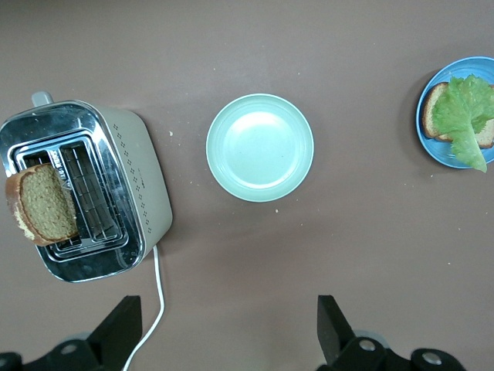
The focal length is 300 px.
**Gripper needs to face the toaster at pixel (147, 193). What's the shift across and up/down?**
Left by 5.9 inches, up by 1.1 inches

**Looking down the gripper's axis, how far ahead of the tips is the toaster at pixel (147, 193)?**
12.1 inches

